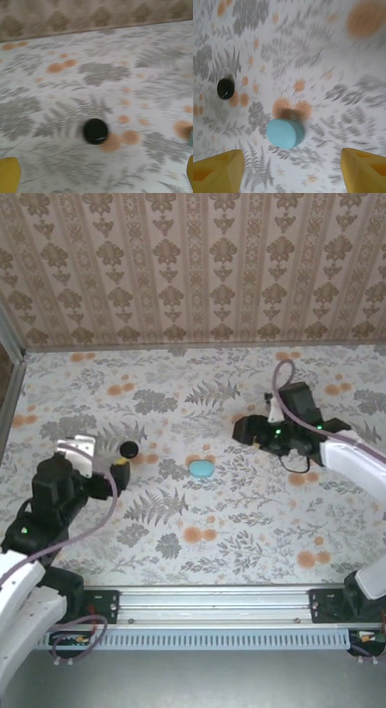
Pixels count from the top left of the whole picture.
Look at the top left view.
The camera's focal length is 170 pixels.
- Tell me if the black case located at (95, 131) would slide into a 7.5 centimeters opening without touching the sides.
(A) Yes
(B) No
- (A) Yes
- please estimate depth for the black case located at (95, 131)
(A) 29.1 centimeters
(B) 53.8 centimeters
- (A) 29.1 centimeters
